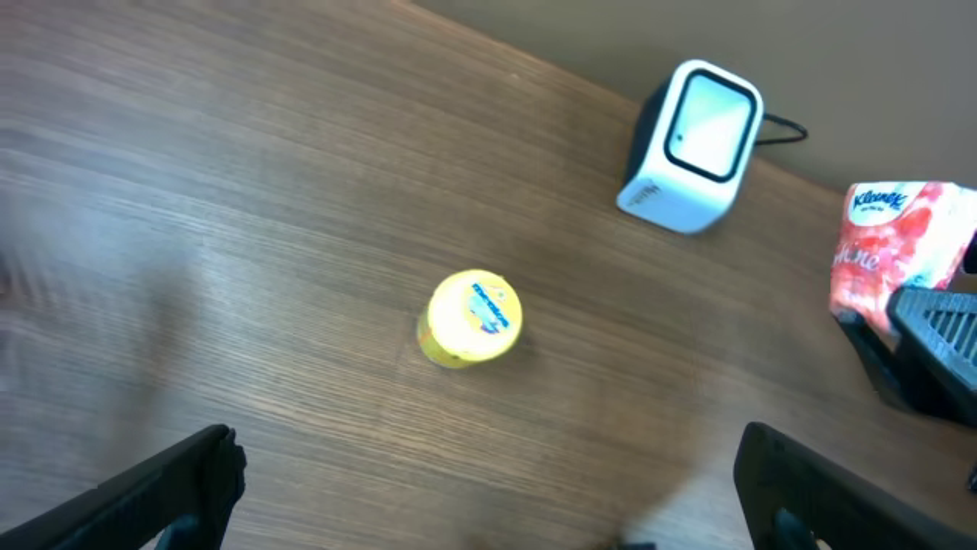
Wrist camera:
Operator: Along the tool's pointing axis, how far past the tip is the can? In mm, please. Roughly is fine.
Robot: 181
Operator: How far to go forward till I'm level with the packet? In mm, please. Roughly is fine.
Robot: 151
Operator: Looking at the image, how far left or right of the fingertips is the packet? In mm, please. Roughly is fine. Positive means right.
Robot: 201
